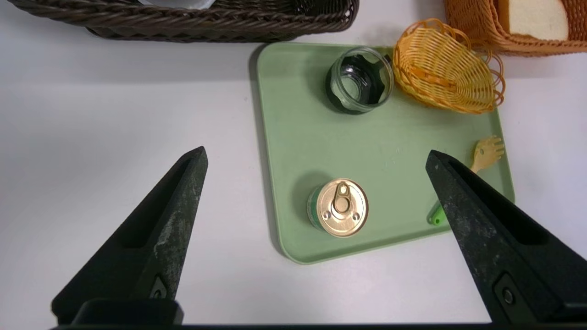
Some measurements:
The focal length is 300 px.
<question>Estimate depth: the gold-lidded green food can. Use cm.</question>
<answer>The gold-lidded green food can sits 33.1 centimeters from the camera.</answer>
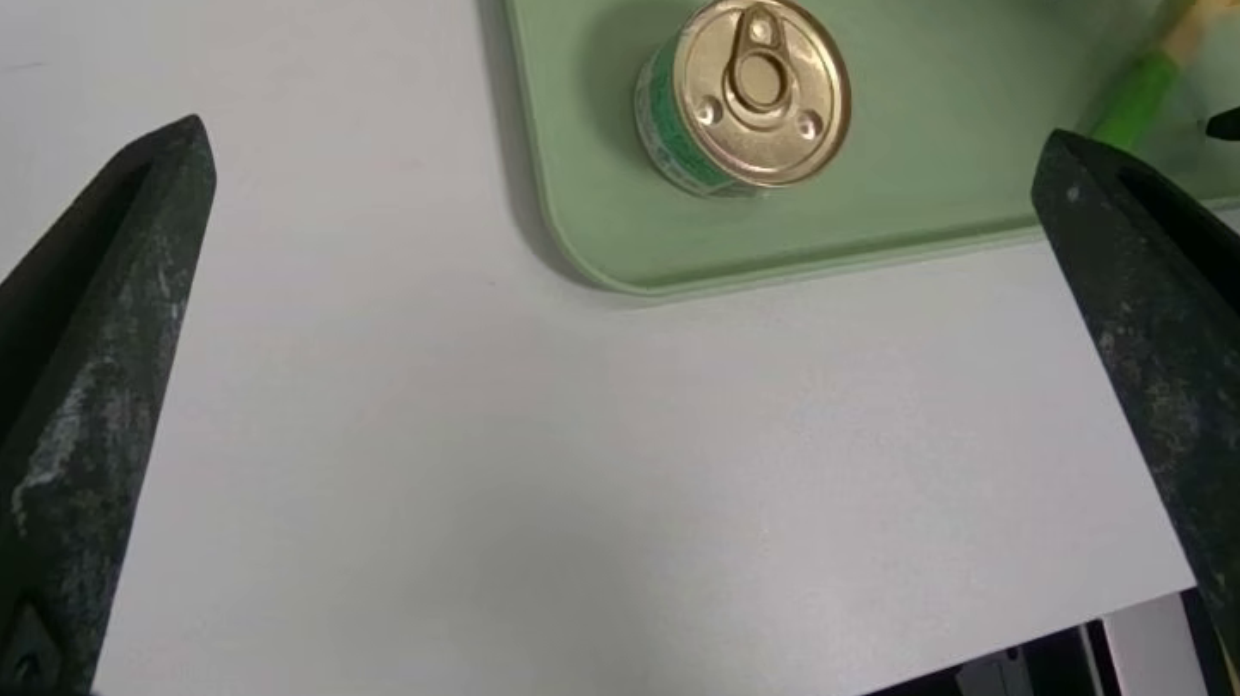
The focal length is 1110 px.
<question>Estimate depth: the gold-lidded green food can. Use cm.</question>
<answer>The gold-lidded green food can sits 35.7 centimeters from the camera.</answer>
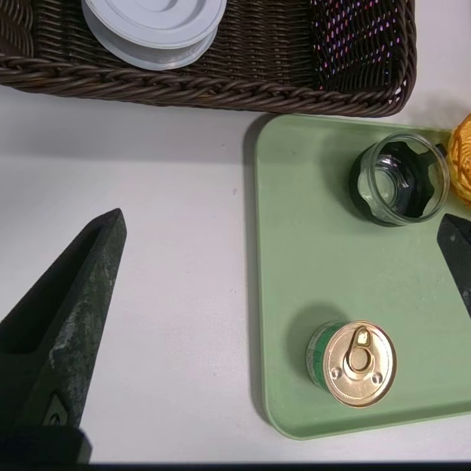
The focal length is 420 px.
<question>Estimate depth: the gold-lidded green food can. Use cm.</question>
<answer>The gold-lidded green food can sits 32.5 centimeters from the camera.</answer>
